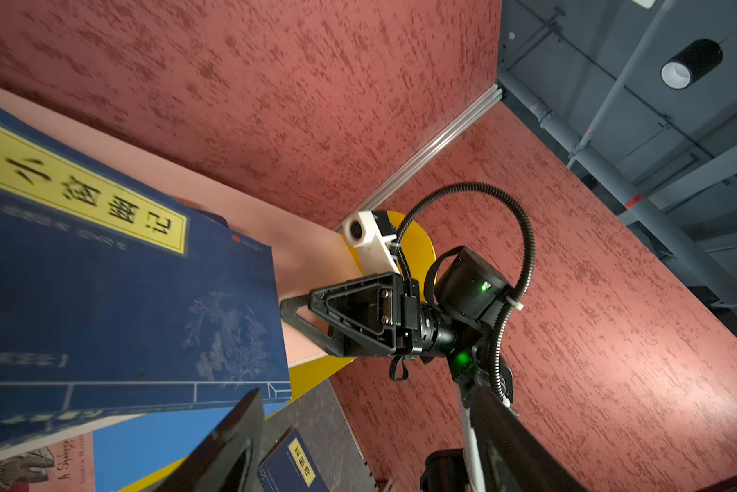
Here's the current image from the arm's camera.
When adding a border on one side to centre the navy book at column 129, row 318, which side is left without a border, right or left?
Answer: right
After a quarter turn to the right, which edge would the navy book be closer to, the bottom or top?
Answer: top
